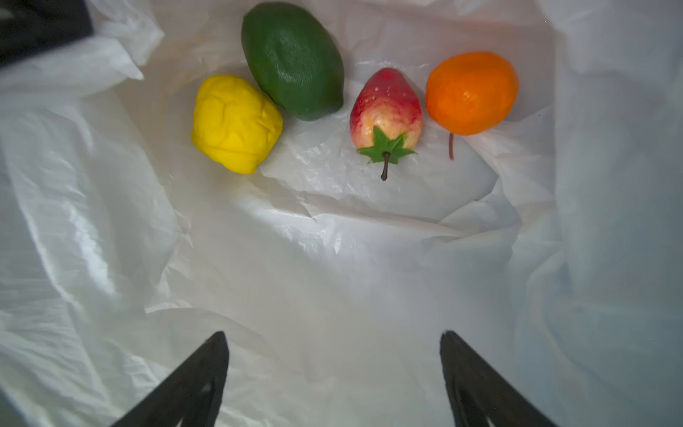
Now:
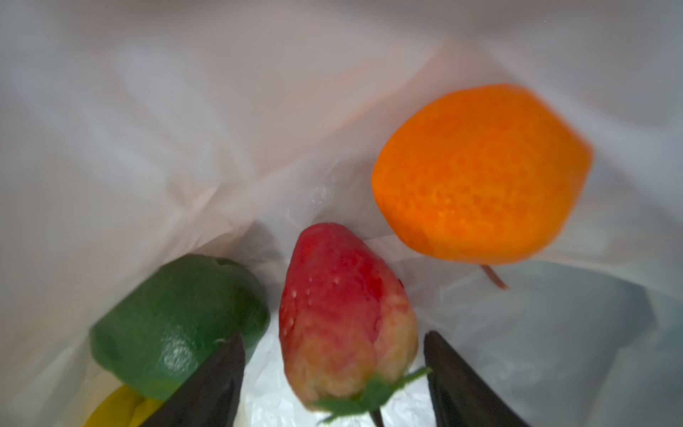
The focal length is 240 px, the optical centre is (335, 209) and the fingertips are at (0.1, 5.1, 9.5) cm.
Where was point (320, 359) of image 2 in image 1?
[389, 114]
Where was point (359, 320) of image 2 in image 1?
[409, 112]
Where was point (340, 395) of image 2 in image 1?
[386, 134]
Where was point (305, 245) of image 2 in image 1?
[388, 74]
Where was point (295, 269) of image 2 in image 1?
[378, 80]
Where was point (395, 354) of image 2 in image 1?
[413, 135]
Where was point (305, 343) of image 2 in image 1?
[382, 106]
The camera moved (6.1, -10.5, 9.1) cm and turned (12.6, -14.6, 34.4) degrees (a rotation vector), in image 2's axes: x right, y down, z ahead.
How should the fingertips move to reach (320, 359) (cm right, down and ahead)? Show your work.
In image 1: (389, 114)
Lens distortion: small
With the camera's turn undone = (389, 114) rotated by (-12.6, 14.6, -34.4) degrees = (399, 134)
Parallax in y = 134 - 359 = -225 px
Pixels from centre = 134 - 209 = -75 px
Depth = (focal length · move down - pixels from centre · move ahead) / parallax = (240 · (-10.5) - (-75) · 9.1) / (-225) = (-2520 - (-682.5)) / (-225) = -1837.5 / (-225) = 8.2 cm
Right of the camera ≈ -0.5 cm
Down from the camera ≈ 4.8 cm
From the fingertips = (right, down, depth) - fingertips = (-0.5, 4.8, 8.2) - (0.1, 5.1, 9.5) = (-0.6, -0.3, -1.3) cm
Between the fingers? yes
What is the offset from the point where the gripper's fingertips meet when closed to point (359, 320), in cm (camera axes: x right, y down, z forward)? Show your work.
In image 1: (409, 112)
Lens distortion: small
With the camera's turn undone = (409, 112) rotated by (-12.6, 14.6, -34.4) degrees = (414, 120)
Parallax in y = 120 - 320 = -200 px
Pixels from centre = 120 - 209 = -89 px
Depth = (focal length · move down - pixels from centre · move ahead) / parallax = (240 · (-10.5) - (-89) · 9.1) / (-200) = (-2520 - (-809.9)) / (-200) = -1710.1 / (-200) = 8.6 cm
Right of the camera ≈ 0.9 cm
Down from the camera ≈ 3.7 cm
From the fingertips = (right, down, depth) - fingertips = (0.9, 3.7, 8.6) - (0.1, 5.1, 9.5) = (0.8, -1.4, -0.9) cm
Between the fingers? maybe
